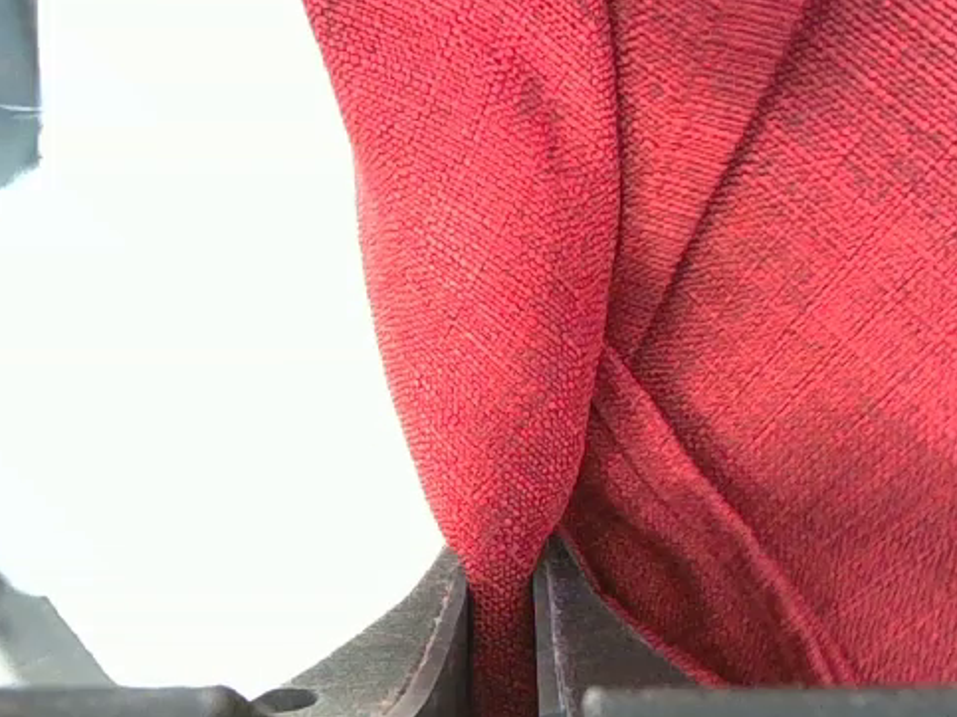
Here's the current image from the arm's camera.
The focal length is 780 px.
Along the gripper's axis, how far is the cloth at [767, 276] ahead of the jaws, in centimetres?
approx. 0.7 cm
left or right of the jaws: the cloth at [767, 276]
right
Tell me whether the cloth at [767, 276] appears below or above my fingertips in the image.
above
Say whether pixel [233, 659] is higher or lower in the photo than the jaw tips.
lower
